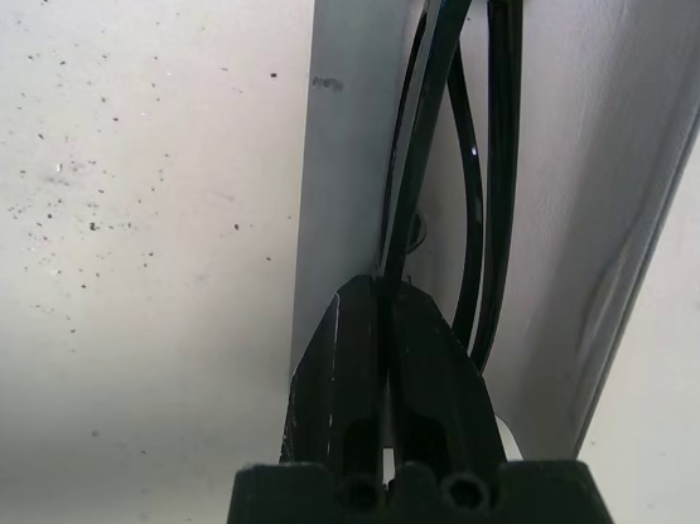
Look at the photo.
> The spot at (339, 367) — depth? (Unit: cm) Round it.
Roughly 9 cm.
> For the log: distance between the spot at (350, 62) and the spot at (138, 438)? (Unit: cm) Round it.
Roughly 16 cm.
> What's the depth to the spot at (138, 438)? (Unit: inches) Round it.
Roughly 7 in.
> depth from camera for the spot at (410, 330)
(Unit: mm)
Roughly 99 mm.
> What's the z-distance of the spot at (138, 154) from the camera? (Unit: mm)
Roughly 146 mm.
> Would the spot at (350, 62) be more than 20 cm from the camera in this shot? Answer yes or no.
No.
